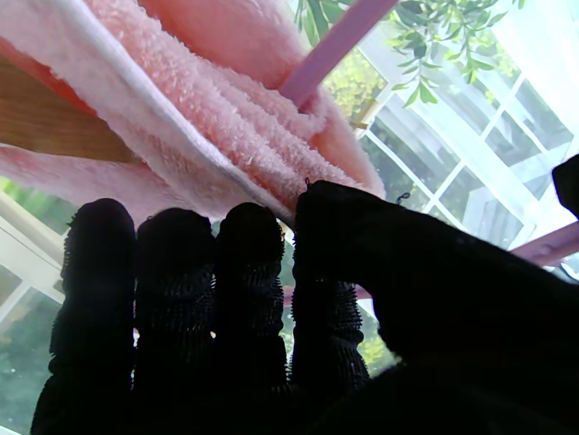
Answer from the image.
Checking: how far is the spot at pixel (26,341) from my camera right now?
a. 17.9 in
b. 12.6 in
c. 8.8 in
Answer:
a. 17.9 in
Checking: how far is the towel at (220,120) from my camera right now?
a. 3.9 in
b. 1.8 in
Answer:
a. 3.9 in
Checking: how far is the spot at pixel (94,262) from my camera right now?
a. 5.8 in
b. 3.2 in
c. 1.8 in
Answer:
b. 3.2 in
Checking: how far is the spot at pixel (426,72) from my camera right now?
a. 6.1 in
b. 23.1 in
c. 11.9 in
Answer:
b. 23.1 in
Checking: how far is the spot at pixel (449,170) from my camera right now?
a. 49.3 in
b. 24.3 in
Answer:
b. 24.3 in
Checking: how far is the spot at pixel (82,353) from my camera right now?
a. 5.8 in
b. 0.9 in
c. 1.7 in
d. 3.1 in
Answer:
d. 3.1 in
